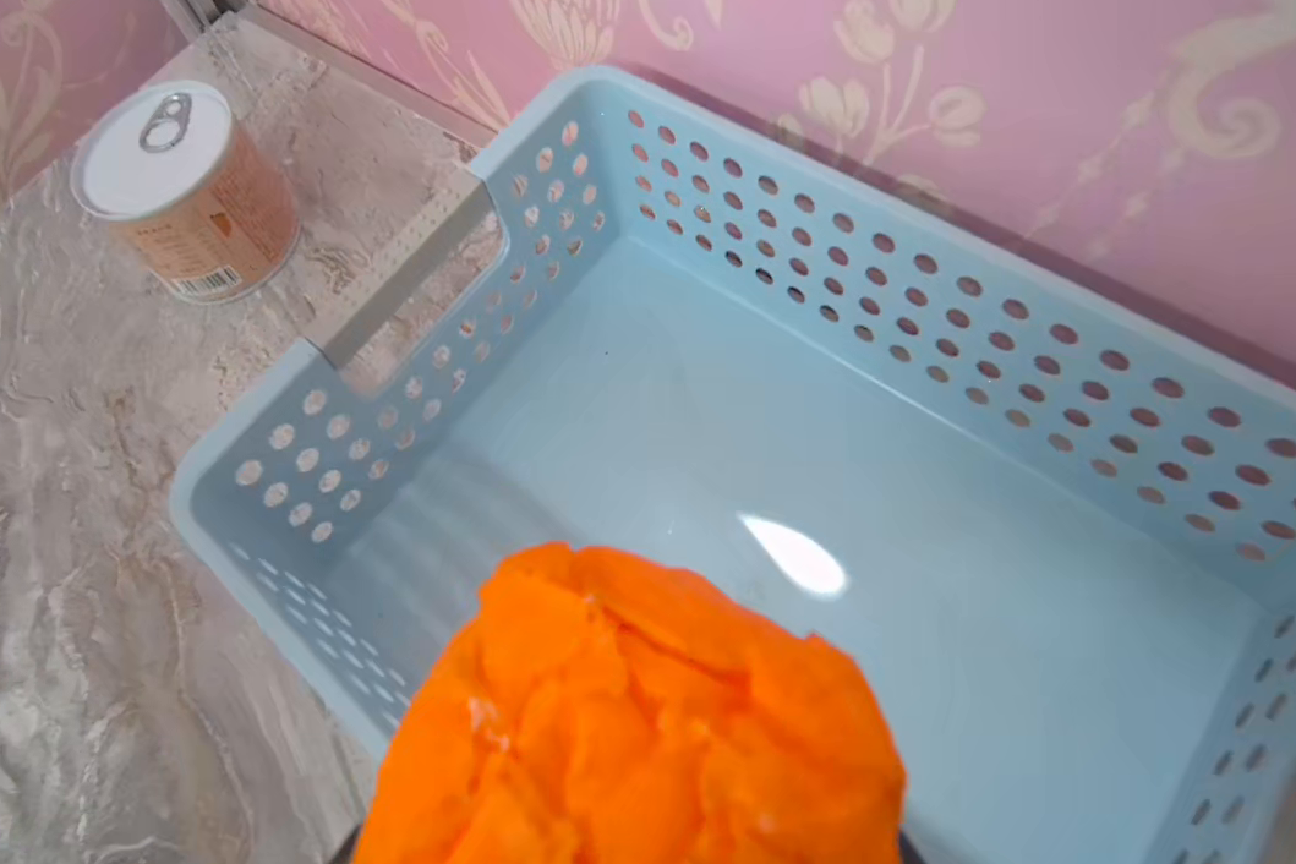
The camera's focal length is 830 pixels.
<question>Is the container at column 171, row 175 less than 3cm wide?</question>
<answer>No.</answer>
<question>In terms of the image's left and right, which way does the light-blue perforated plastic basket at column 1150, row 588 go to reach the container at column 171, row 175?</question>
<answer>Left.</answer>
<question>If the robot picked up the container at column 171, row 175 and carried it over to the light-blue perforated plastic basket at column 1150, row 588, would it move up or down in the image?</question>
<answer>Down.</answer>
